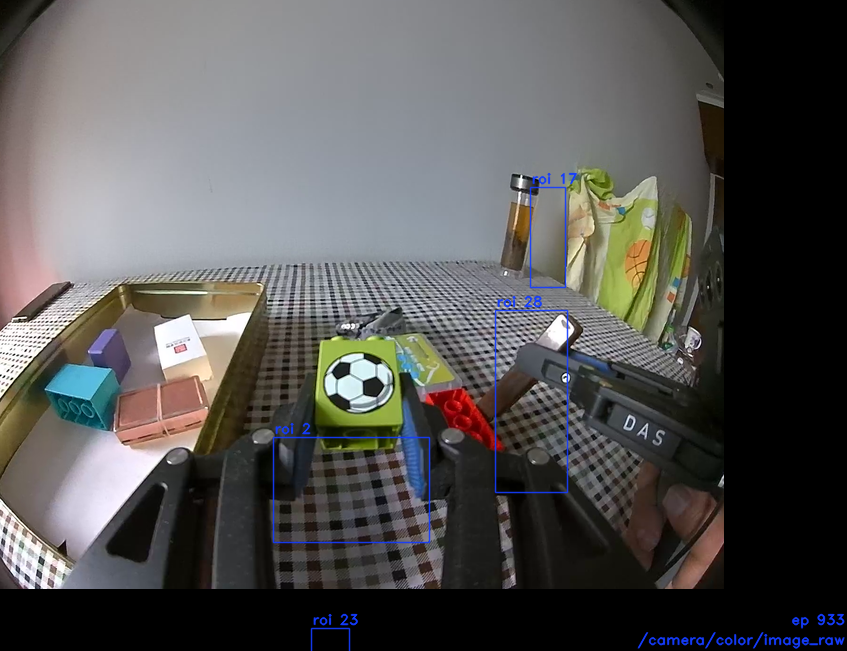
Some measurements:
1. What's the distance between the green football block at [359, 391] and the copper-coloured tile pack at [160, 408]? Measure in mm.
approx. 145 millimeters
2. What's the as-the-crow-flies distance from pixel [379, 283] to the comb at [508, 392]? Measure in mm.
approx. 306 millimeters
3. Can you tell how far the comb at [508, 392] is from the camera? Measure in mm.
approx. 164 millimeters
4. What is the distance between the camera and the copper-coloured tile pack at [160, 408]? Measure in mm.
approx. 145 millimeters
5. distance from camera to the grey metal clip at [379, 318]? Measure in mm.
approx. 259 millimeters
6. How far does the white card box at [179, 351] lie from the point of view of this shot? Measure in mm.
approx. 193 millimeters
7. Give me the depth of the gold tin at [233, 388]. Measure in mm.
approx. 159 millimeters
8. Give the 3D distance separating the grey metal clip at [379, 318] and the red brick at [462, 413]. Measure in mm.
approx. 114 millimeters
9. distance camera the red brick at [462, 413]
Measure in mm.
approx. 178 millimeters
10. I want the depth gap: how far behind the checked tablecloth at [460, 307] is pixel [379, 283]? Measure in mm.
approx. 67 millimeters
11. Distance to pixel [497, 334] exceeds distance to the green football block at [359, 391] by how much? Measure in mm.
approx. 225 millimeters
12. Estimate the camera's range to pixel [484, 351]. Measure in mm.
approx. 285 millimeters
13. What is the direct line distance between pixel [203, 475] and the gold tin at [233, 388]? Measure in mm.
approx. 105 millimeters
